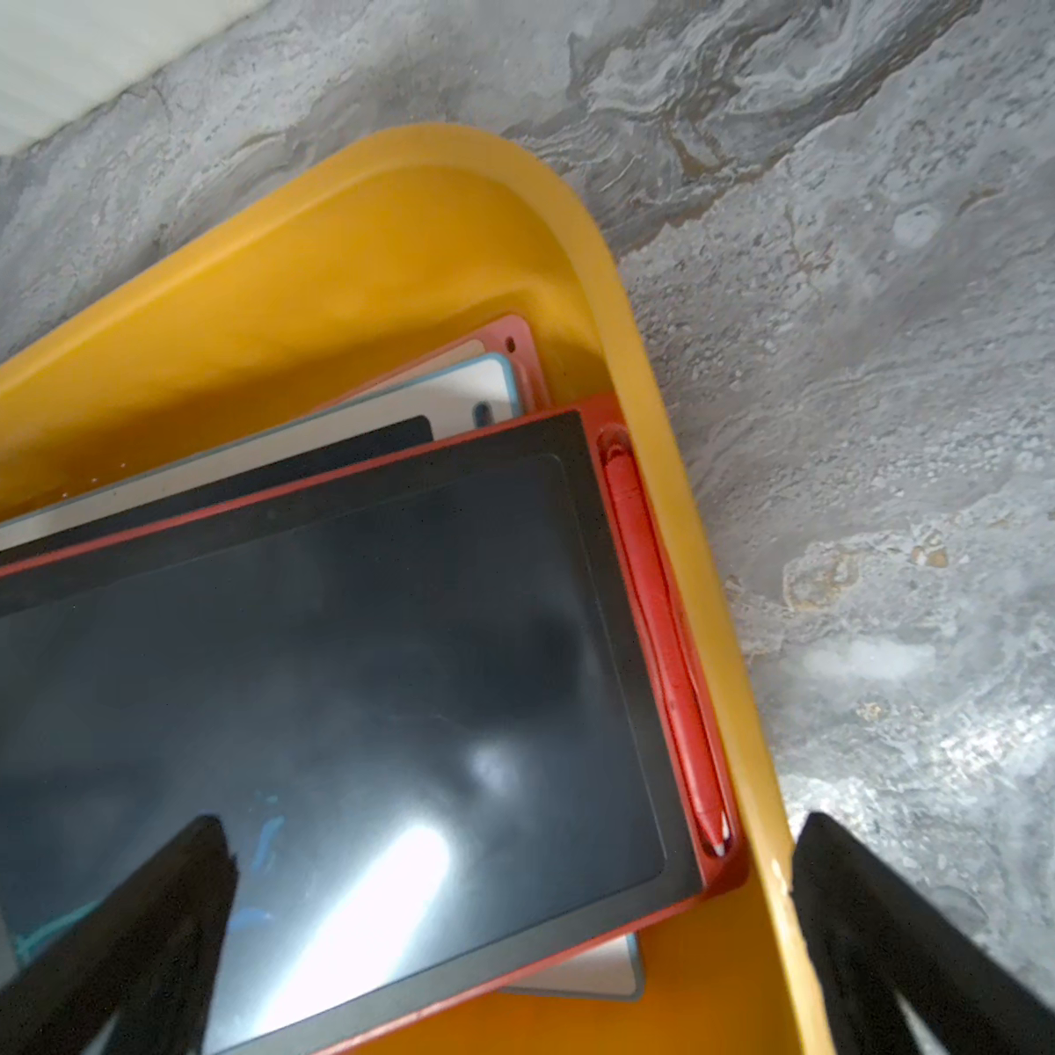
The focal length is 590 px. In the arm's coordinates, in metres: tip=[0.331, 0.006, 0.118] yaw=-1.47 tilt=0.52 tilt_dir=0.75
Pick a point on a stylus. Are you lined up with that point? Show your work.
Stylus: pixel (633, 521)
Where the gripper would land: (605, 712)
Error right in the image ≈ 0.006 m
Error up in the image ≈ 0.048 m
Image right, in the arm's axes = (cos(yaw), sin(yaw)) = (cos(-1.47), sin(-1.47)) = (0.101, -0.995)
Image up, in the arm's axes = (-sin(yaw), cos(yaw)) = (0.995, 0.101)
Move = error right × image right + error up × image up = 0.006 × (0.101, -0.995) + 0.048 × (0.995, 0.101) = (0.048, -0.001) m
Goal = tip + move = (0.331, 0.006) + (0.048, -0.001) = (0.379, 0.005) m
Distance to move = √(0.048² + (-0.001)²) = 0.048 m
Lined up (within 0.02 m)? 0.048 ≥ 0.02, so no
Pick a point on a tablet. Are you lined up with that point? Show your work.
Tablet: pixel (463, 397)
Where the gripper would land: (605, 712)
Error right in the image ≈ -0.048 m
Error up in the image ≈ 0.081 m
Image right, in the arm's axes = (cos(yaw), sin(yaw)) = (cos(-1.47), sin(-1.47)) = (0.101, -0.995)
Image up, in the arm's axes = (-sin(yaw), cos(yaw)) = (0.995, 0.101)
Move = error right × image right + error up × image up = -0.048 × (0.101, -0.995) + 0.081 × (0.995, 0.101) = (0.076, 0.056) m
Goal = tip + move = (0.331, 0.006) + (0.076, 0.056) = (0.407, 0.062) m
Distance to move = √(0.076² + 0.056²) = 0.094 m
Lined up (within 0.02 m)? 0.094 ≥ 0.02, so no
